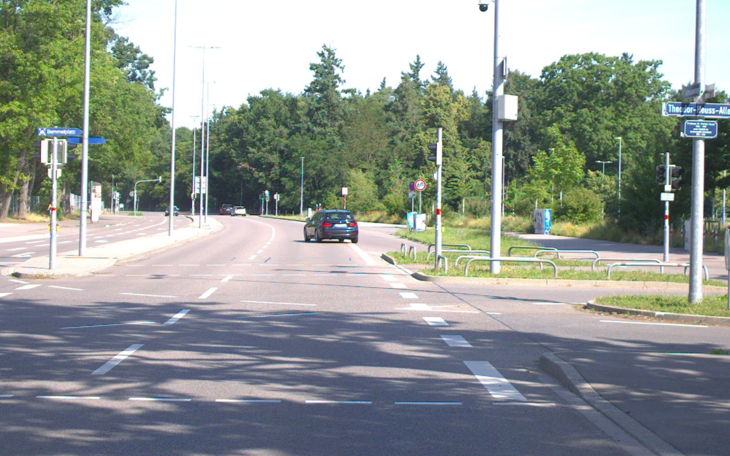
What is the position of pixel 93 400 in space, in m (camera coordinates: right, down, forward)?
(-2.08, 1.31, 11.95)

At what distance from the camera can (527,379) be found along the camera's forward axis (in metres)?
14.0

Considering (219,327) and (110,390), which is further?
(219,327)

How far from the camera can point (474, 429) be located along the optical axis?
10730 mm

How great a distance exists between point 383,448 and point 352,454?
1.18 feet

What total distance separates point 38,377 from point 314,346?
4190mm

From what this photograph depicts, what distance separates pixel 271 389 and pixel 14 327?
288 inches

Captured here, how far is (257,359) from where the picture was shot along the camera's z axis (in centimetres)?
1531

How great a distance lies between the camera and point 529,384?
44.3 ft

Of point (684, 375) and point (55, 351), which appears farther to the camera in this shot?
point (55, 351)

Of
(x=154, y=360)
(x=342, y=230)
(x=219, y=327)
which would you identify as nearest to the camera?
(x=154, y=360)

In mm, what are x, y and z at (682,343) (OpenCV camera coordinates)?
(3759, 1352, 18460)

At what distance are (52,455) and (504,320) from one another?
12.1 metres

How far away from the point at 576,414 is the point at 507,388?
163cm

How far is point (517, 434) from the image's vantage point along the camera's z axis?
10.5 metres

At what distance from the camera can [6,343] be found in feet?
55.1

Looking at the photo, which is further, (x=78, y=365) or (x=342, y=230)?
(x=342, y=230)

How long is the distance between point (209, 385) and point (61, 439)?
10.5 feet

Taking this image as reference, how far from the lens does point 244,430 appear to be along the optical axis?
10516mm

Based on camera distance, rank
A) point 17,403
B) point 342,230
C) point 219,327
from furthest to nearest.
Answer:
1. point 342,230
2. point 219,327
3. point 17,403

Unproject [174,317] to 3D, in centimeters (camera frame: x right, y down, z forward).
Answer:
(-256, 119, 2094)

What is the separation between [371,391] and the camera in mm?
12784

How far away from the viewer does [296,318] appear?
836 inches
